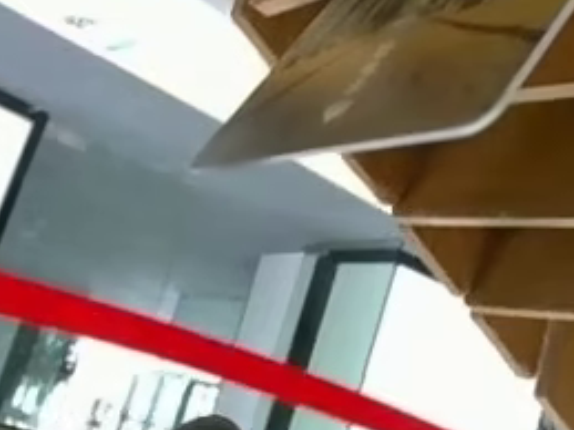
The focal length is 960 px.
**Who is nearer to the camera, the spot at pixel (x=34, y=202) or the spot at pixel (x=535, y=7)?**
the spot at pixel (x=535, y=7)

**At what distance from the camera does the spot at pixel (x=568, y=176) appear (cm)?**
~15.1 centimeters

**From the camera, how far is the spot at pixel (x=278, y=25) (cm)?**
~16.4 centimeters

